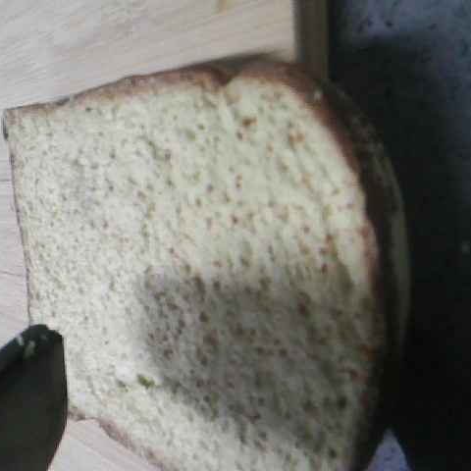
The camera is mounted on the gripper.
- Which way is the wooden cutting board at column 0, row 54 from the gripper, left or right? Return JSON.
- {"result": "left"}
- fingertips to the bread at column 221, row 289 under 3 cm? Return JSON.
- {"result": true}
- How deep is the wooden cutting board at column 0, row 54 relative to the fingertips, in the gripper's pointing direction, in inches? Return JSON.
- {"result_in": 5.1}
